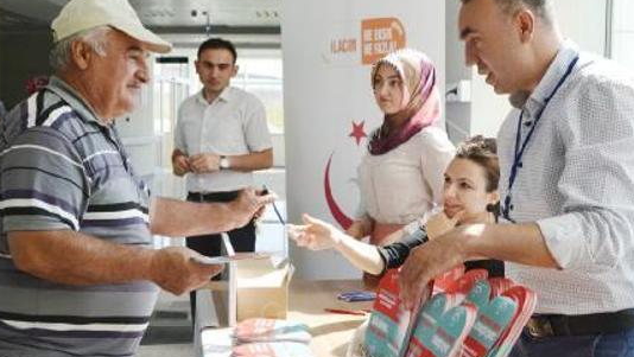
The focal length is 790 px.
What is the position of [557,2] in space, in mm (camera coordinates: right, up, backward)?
(1243, 909, -4116)

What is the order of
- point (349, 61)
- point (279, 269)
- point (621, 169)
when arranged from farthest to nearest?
point (349, 61), point (279, 269), point (621, 169)

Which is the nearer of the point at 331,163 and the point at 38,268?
the point at 38,268

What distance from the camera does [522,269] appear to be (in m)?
1.55

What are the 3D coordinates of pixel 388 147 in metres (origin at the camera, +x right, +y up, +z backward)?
(0.25, 0.11, -2.78)

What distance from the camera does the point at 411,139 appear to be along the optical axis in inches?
108

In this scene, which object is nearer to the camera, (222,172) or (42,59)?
(222,172)

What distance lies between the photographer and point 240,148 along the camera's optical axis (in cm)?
425

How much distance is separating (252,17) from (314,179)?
35.4 ft

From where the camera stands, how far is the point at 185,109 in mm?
4316

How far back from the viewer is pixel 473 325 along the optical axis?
127cm

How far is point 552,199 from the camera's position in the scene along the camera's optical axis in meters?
1.44

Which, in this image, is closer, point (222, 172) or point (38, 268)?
point (38, 268)

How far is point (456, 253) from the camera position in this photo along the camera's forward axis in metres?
1.20

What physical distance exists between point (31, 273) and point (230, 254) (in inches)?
34.8

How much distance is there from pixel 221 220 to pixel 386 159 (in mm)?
778

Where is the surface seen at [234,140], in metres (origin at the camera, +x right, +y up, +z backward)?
(-0.44, 0.20, -4.23)

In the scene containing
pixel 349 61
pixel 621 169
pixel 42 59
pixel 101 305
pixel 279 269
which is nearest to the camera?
pixel 621 169

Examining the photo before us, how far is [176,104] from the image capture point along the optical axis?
15.5 metres

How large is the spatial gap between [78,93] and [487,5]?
2.67 feet

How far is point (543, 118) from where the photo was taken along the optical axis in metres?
1.47

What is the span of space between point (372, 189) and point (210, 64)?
5.40 ft

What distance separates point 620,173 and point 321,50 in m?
2.96
